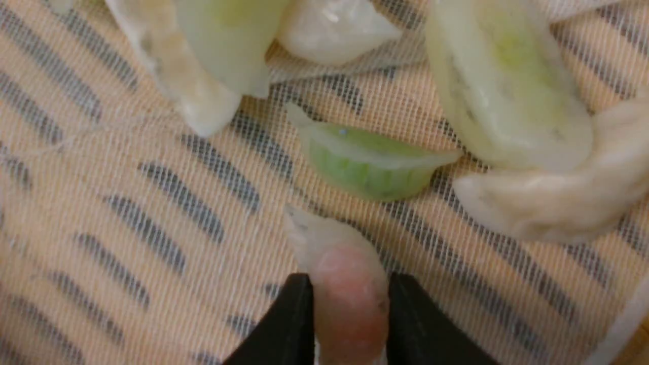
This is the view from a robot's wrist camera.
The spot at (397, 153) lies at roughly 12 centimetres from the camera.
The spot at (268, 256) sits 13 centimetres from the camera.
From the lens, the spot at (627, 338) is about 13 centimetres away.
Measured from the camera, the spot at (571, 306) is 13 centimetres away.
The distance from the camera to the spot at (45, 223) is 13 centimetres.
